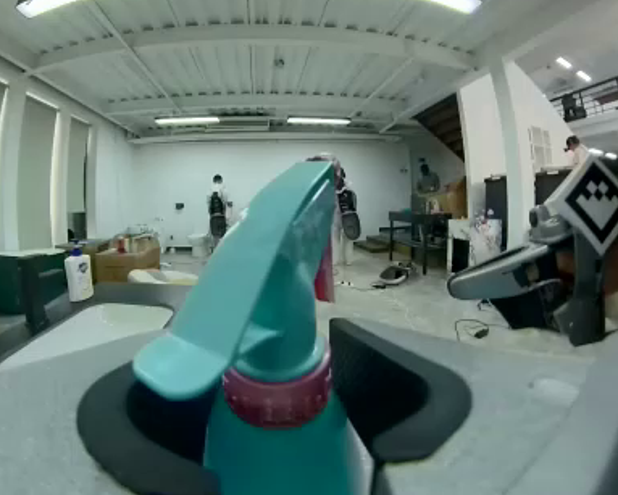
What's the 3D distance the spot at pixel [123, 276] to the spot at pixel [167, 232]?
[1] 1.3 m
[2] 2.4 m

2

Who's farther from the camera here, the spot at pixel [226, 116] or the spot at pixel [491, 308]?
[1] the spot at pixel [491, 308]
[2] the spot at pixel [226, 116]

2

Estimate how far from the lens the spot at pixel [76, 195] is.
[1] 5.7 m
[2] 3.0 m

2

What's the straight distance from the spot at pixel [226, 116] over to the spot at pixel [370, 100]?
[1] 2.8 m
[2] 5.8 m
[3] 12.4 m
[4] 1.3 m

1

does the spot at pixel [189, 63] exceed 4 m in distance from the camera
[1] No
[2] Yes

1

